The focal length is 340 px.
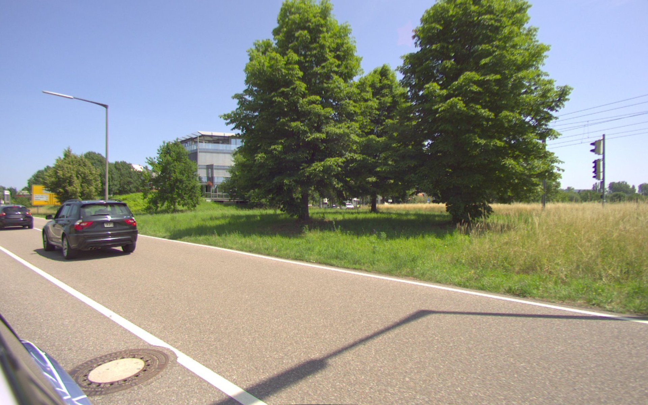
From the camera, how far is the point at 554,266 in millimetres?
6720

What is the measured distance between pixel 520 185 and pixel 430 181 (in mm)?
3642

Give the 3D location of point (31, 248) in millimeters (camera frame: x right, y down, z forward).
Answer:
(-10667, 1705, 12490)

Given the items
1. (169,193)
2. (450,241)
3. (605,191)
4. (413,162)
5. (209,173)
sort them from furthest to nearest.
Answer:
1. (209,173)
2. (169,193)
3. (605,191)
4. (413,162)
5. (450,241)

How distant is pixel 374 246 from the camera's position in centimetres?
994

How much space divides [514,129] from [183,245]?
13.0 meters

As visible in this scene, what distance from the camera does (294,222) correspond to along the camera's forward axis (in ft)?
59.8

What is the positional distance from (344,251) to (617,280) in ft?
18.0

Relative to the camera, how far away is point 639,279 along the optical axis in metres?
5.84

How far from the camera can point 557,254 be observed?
690 centimetres

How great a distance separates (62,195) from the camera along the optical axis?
50.9 m

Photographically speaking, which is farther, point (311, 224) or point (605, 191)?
point (605, 191)

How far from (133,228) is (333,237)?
6.97 meters

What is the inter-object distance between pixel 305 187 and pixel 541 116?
9.43 m

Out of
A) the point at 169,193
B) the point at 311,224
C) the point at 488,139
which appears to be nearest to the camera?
the point at 488,139

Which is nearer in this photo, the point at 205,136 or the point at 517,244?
the point at 517,244

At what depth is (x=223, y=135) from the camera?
232ft

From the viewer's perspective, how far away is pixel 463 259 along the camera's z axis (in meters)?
7.92

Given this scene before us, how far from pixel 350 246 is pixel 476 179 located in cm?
549

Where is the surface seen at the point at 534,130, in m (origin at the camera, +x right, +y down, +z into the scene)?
(8.22, -2.65, 12.83)

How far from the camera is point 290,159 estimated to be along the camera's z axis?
46.2 ft

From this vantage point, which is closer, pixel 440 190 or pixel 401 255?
pixel 401 255

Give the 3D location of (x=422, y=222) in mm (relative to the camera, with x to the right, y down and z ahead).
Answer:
(5012, 977, 16265)
